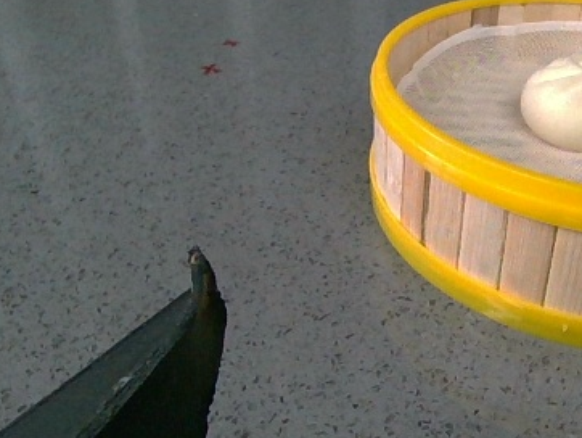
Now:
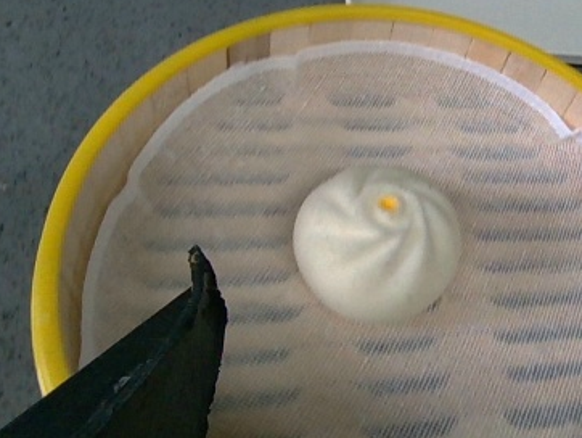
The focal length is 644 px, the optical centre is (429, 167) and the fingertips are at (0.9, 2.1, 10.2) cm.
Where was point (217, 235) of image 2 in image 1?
[467, 110]
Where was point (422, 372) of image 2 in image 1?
out of view
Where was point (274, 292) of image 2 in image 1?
[507, 134]
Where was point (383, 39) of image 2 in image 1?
[574, 20]
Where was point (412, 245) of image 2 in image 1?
out of view
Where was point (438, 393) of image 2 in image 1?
out of view
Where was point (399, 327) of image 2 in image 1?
out of view
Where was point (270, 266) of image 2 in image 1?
[504, 124]
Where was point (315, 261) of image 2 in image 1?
[538, 98]
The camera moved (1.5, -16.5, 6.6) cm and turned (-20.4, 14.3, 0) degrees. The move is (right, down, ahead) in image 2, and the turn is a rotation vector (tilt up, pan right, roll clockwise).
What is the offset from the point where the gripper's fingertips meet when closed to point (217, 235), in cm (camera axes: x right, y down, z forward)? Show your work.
Same point in image 1: (467, 110)
Lens distortion: small
Corrected for the turn = (467, 110) rotated by (20.4, -14.3, 0) degrees = (298, -144)
Parallax in y = -144 - 235 = -379 px
Pixels from centre = -144 - 167 = -311 px
Depth = (focal length × move down - pixels from centre × move ahead) / parallax = (644 × (-16.5) - (-311) × 6.6) / (-379) = (-10626 - (-2052.6)) / (-379) = -8573.4 / (-379) = 22.6 cm
Right of the camera = (x - centre x) × depth / focal length = (217 - 429) × 22.6 / 644 = -7.4 cm
Down from the camera = (y - centre y) × depth / focal length = (235 - 167) × 22.6 / 644 = 2.4 cm
Offset = (right, down, depth) - fingertips = (-7.4, 2.4, 22.6) - (0.9, 2.1, 10.2) = (-8.3, 0.3, 12.4) cm
Between the fingers? no
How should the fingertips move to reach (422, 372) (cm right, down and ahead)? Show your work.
Same point in image 1: out of view, so can't triangulate
Estimated depth ≈ 21.2 cm
Right of the camera = (x - centre x) × depth / focal length = (422 - 429) × 21.2 / 644 = -0.2 cm
Down from the camera = (y - centre y) × depth / focal length = (372 - 167) × 21.2 / 644 = 6.7 cm
Offset = (right, down, depth) - fingertips = (-0.2, 6.7, 21.2) - (0.9, 2.1, 10.2) = (-1.1, 4.6, 11.0) cm
Between the fingers? no
